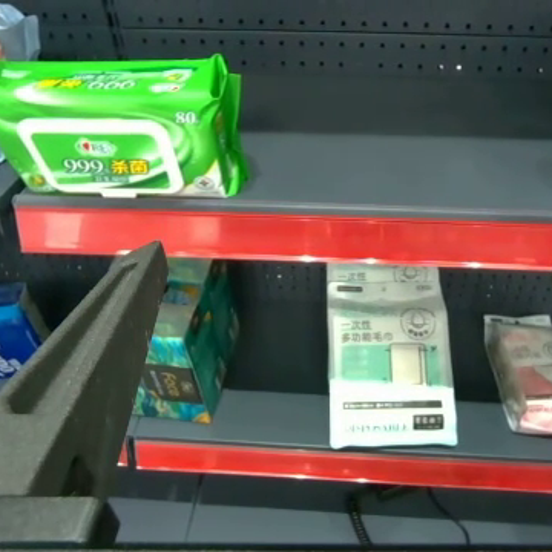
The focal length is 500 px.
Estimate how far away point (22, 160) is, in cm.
39.9
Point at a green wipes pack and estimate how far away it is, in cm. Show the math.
Pixel: (117, 129)
Endpoints: (101, 61), (104, 194)
Apparent span = √((104 - 101)² + (194 - 61)²) = 133 px
Real span ≈ 10.4 cm
Depth = focal length · real span / apparent span = 500 · 10.4 / 133 = 39.1 cm
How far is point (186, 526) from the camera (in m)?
0.96
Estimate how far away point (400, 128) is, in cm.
53.7
